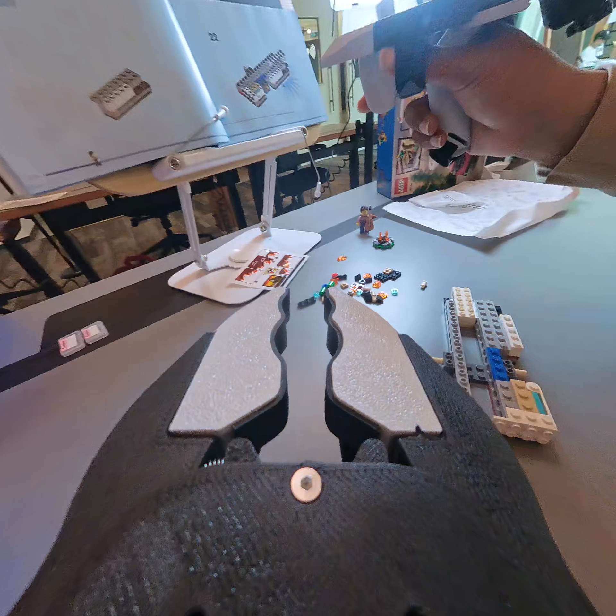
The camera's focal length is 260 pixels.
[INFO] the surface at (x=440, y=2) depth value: 16.2 cm
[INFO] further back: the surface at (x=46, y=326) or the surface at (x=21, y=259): the surface at (x=21, y=259)
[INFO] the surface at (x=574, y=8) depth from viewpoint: 16.3 cm
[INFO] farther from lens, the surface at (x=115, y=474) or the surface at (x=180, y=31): the surface at (x=180, y=31)
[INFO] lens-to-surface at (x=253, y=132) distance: 30.6 cm
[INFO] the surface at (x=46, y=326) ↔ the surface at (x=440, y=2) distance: 51.4 cm
